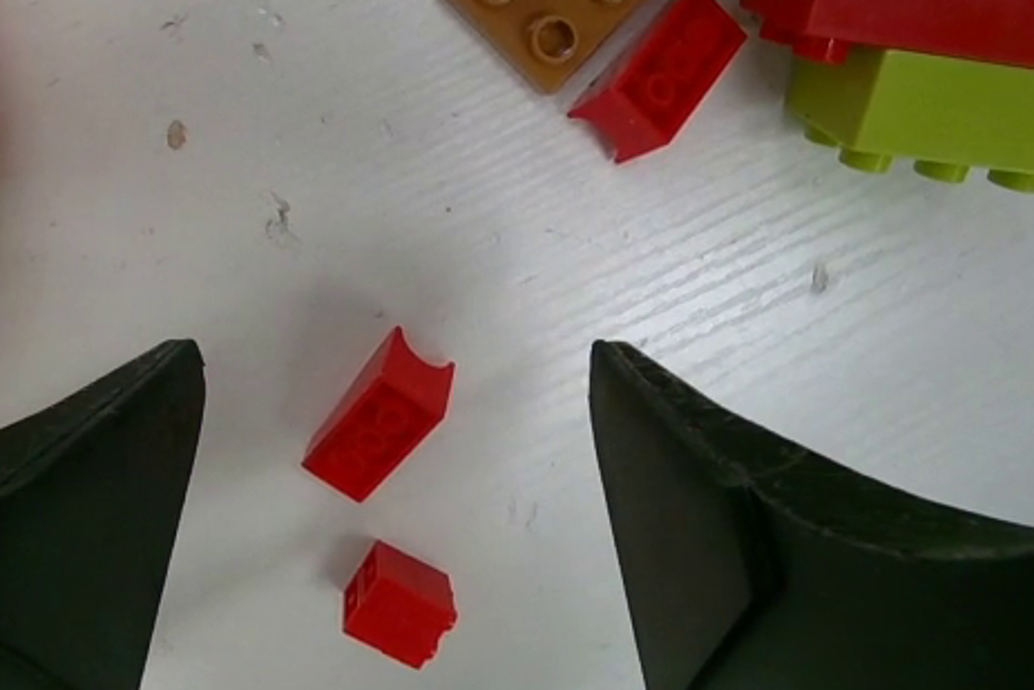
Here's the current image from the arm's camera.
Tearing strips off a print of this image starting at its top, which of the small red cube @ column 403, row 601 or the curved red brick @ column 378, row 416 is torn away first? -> the curved red brick
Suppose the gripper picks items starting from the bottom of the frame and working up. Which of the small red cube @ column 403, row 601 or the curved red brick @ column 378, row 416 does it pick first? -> the small red cube
